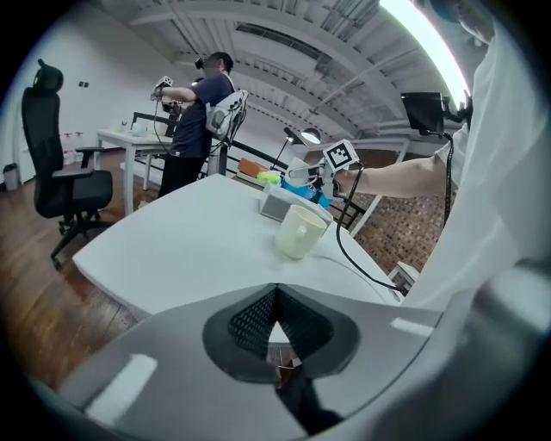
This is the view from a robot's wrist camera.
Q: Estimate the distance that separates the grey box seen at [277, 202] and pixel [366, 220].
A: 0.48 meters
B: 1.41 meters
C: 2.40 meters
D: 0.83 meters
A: C
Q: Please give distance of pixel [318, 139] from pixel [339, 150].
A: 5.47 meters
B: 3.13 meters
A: B
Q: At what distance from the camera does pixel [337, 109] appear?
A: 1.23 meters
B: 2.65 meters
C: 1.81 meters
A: B
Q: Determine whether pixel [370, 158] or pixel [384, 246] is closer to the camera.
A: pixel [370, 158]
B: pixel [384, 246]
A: B
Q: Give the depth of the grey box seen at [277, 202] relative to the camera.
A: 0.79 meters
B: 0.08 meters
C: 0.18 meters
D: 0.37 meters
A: D
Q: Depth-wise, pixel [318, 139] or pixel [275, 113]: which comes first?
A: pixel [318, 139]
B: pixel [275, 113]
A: A
